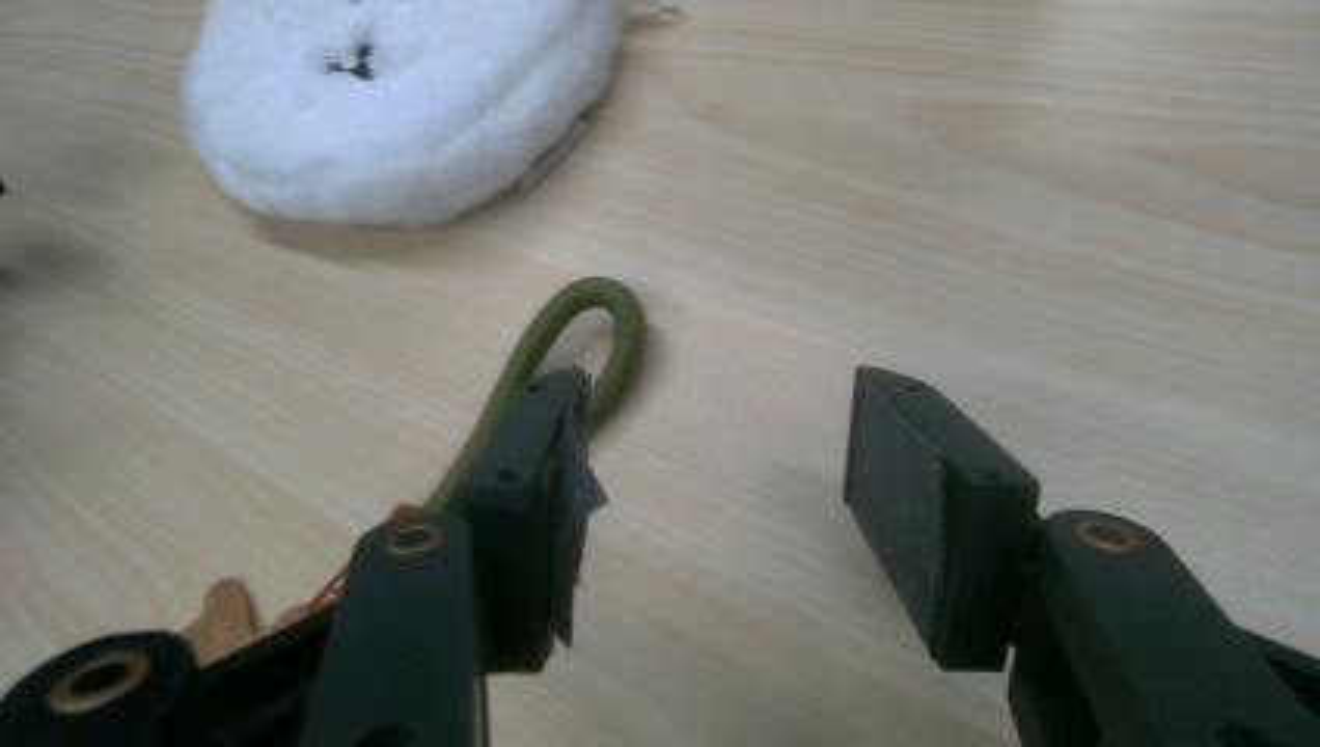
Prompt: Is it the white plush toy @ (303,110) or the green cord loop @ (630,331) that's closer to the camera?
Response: the green cord loop

